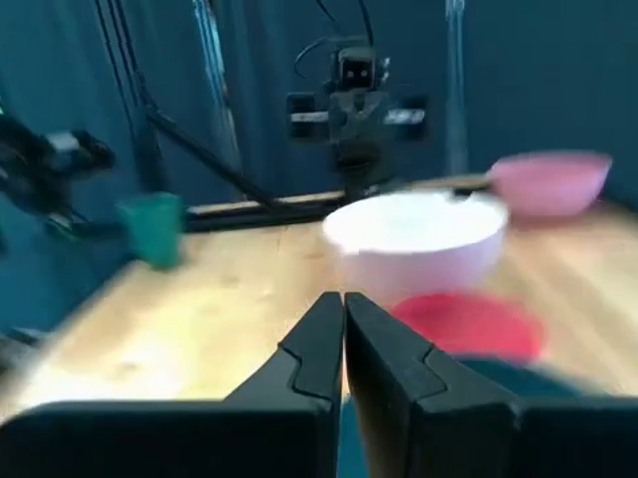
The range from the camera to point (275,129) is 176cm.
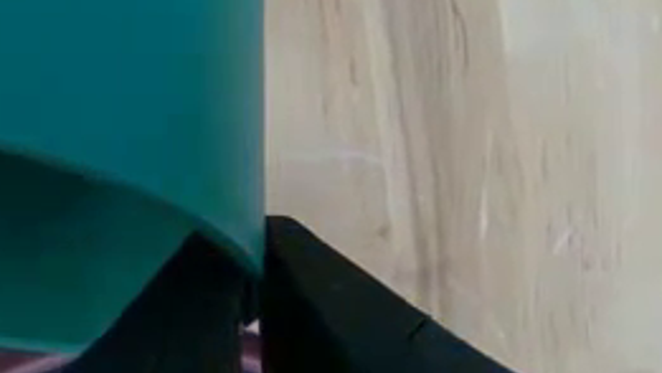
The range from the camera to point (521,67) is 28cm.
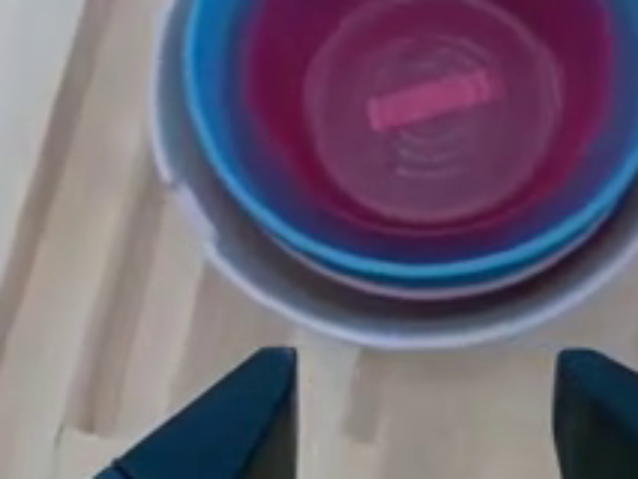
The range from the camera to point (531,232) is 29cm.
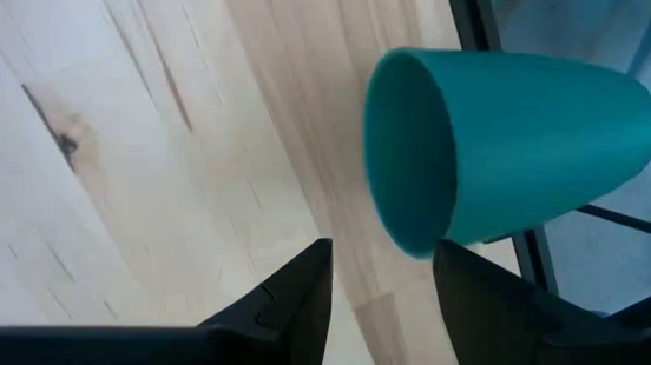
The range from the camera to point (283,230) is 19cm.
